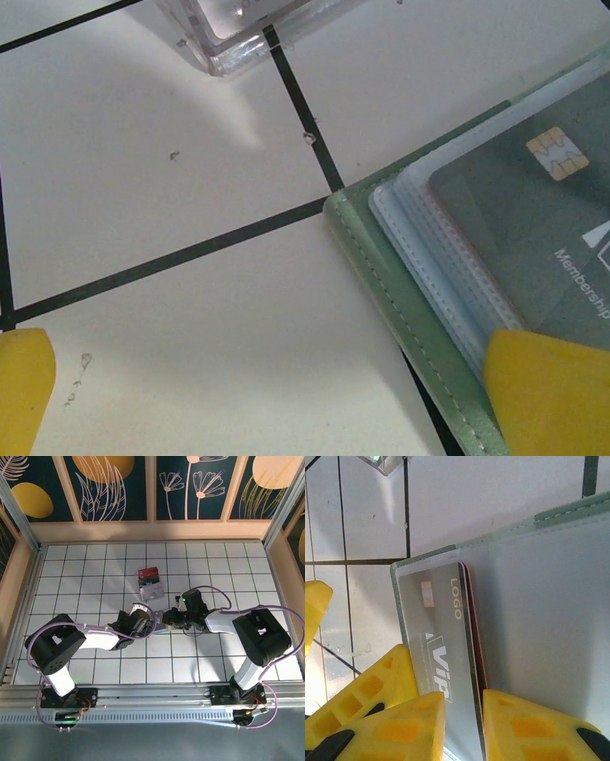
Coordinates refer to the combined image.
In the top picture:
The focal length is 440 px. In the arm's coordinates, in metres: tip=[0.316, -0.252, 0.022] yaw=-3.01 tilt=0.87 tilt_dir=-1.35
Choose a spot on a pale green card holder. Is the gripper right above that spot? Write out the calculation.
Pale green card holder: pixel (414, 307)
Spot straight below the gripper: (275, 356)
Error right in the image: about 0.034 m
Error up in the image: about 0.011 m
Image right, in the arm's axes = (cos(yaw), sin(yaw)) = (cos(-3.01), sin(-3.01)) = (-0.991, -0.131)
Image up, in the arm's axes = (-sin(yaw), cos(yaw)) = (0.131, -0.991)
Move = error right * image right + error up * image up = 0.034 * (-0.991, -0.131) + 0.011 * (0.131, -0.991) = (-0.032, -0.015) m
Target = tip + move = (0.316, -0.252) + (-0.032, -0.015) = (0.284, -0.267) m
Distance to move = sqrt((-0.032)^2 + (-0.015)^2) = 0.035 m
Lined up (within 0.02 m)? 0.035 >= 0.02, so no
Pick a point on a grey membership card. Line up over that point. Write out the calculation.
Grey membership card: pixel (547, 207)
Spot straight below the gripper: (275, 356)
Error right in the image: about 0.062 m
Error up in the image: about 0.030 m
Image right, in the arm's axes = (cos(yaw), sin(yaw)) = (cos(-3.01), sin(-3.01)) = (-0.991, -0.131)
Image up, in the arm's axes = (-sin(yaw), cos(yaw)) = (0.131, -0.991)
Move = error right * image right + error up * image up = 0.062 * (-0.991, -0.131) + 0.030 * (0.131, -0.991) = (-0.058, -0.038) m
Target = tip + move = (0.316, -0.252) + (-0.058, -0.038) = (0.258, -0.290) m
Distance to move = sqrt((-0.058)^2 + (-0.038)^2) = 0.069 m
Lined up already (within 0.02 m)? 0.069 >= 0.02, so no
